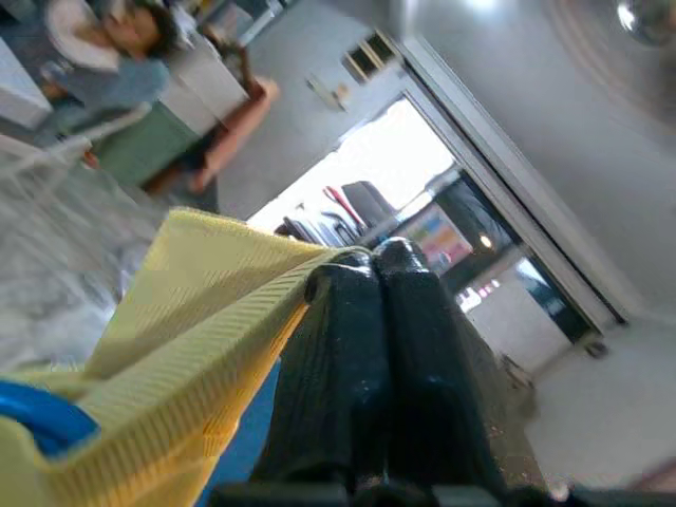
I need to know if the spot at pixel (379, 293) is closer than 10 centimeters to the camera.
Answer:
Yes
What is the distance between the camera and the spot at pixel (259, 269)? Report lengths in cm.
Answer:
Approximately 10.4 centimeters
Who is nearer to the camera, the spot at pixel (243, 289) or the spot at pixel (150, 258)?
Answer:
The spot at pixel (243, 289)
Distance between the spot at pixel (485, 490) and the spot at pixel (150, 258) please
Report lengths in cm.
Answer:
Approximately 11.1 centimeters
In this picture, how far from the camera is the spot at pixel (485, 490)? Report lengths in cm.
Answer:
Approximately 6.4 centimeters
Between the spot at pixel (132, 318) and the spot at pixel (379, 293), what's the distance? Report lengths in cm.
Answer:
Approximately 8.5 centimeters
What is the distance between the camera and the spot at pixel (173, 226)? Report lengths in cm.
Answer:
Approximately 12.9 centimeters
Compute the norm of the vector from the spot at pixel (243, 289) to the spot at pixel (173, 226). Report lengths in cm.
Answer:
Approximately 3.9 centimeters
